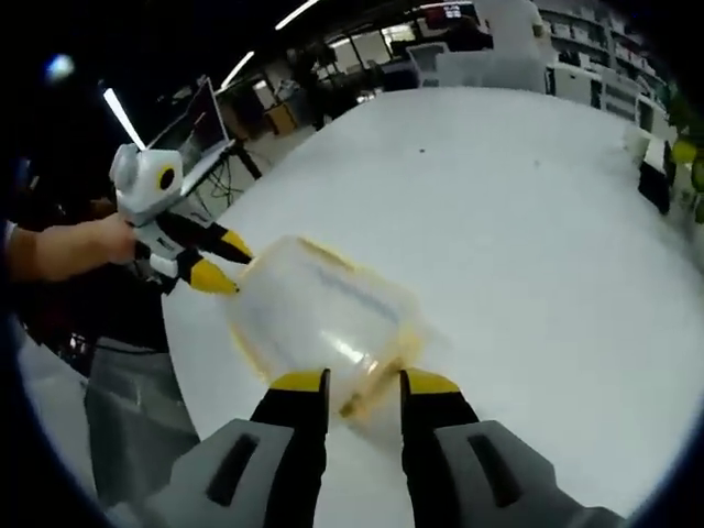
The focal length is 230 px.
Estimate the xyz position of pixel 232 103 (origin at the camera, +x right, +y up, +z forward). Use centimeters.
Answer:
(-326.1, 414.3, 413.6)

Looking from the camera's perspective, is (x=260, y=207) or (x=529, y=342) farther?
(x=260, y=207)

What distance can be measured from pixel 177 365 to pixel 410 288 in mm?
412

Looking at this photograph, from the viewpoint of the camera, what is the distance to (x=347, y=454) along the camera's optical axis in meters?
0.150

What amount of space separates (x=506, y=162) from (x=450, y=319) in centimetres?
27.7

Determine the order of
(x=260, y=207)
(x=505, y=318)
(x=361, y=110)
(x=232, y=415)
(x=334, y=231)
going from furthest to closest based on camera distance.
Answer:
(x=361, y=110) > (x=260, y=207) > (x=334, y=231) > (x=232, y=415) > (x=505, y=318)

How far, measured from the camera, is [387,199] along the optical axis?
0.327m

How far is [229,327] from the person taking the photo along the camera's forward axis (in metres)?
0.294

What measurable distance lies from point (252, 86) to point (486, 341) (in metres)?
6.576

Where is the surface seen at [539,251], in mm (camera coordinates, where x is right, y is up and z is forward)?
(186, 17, 191)

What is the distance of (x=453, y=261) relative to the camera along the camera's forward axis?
0.227 meters

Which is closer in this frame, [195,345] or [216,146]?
[195,345]

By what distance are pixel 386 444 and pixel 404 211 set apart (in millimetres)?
266

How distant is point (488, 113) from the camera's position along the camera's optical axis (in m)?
0.414

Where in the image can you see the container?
[319, 318]

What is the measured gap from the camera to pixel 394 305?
0.724 ft

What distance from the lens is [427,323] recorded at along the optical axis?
0.200m

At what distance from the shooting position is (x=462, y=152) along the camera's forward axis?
341 millimetres
